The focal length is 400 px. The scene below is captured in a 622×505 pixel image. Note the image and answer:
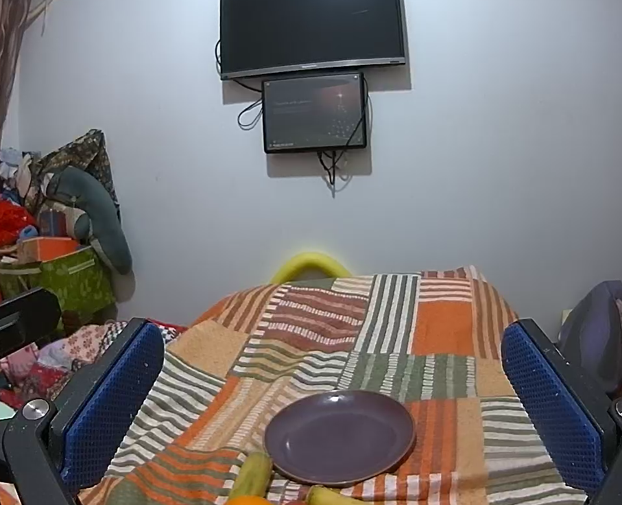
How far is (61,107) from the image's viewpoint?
1.698 m

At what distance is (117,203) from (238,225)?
632 mm

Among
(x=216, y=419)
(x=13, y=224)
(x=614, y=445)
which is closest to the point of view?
(x=614, y=445)

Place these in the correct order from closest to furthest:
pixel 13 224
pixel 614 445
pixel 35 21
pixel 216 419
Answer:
pixel 614 445, pixel 216 419, pixel 13 224, pixel 35 21

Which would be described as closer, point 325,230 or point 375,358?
point 375,358

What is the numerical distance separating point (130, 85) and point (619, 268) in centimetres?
240.7

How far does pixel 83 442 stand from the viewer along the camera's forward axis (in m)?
0.075

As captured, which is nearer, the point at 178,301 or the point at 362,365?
the point at 362,365

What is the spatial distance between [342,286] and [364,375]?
290mm

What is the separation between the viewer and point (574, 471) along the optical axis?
0.226 ft

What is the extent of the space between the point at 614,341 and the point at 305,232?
1.341m

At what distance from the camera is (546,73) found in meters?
1.298

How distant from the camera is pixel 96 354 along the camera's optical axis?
1061 mm

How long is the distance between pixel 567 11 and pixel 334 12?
1.012m

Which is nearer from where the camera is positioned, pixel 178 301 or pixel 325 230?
pixel 325 230

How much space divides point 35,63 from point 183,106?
109.3 cm

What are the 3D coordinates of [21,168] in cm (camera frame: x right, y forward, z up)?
(-142.2, 155.3, 36.4)

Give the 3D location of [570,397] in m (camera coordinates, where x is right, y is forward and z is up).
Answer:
(0.062, 0.078, -0.037)

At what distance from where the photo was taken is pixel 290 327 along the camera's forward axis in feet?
2.551

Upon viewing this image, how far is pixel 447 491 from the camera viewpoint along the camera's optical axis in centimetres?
36.7

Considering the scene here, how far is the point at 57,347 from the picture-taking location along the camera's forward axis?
1.091 metres

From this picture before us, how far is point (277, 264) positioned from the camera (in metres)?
1.679

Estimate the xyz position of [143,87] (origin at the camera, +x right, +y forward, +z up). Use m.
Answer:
(-0.774, 1.602, 0.729)
